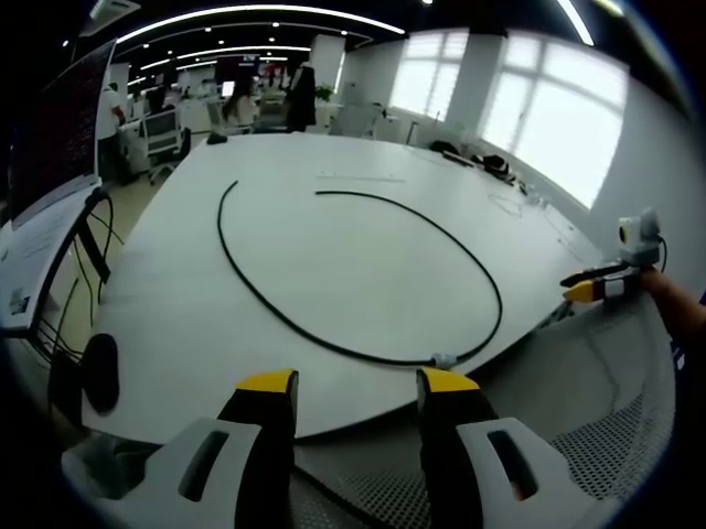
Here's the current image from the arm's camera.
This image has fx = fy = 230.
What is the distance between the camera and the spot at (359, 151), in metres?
Close to 0.908 metres.
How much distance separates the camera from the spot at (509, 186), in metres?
It's about 1.217 metres away.
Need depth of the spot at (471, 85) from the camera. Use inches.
Somewhere near 83.7 inches.
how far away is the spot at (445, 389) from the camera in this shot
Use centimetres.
Close to 8.3 centimetres.
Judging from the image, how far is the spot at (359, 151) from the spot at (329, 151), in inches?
My estimate is 5.9 inches.
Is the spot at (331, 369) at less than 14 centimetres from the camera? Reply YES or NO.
NO
